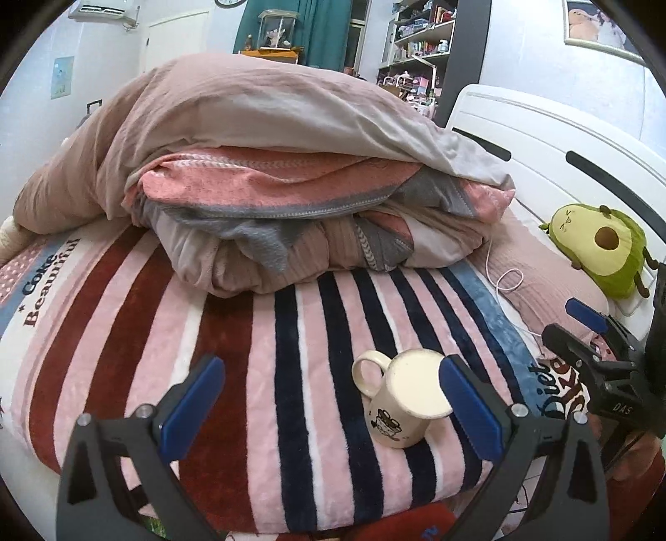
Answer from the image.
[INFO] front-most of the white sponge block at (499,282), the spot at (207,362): white sponge block not visible
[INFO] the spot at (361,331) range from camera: 36.1 cm
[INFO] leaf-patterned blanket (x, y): no leaf-patterned blanket in view
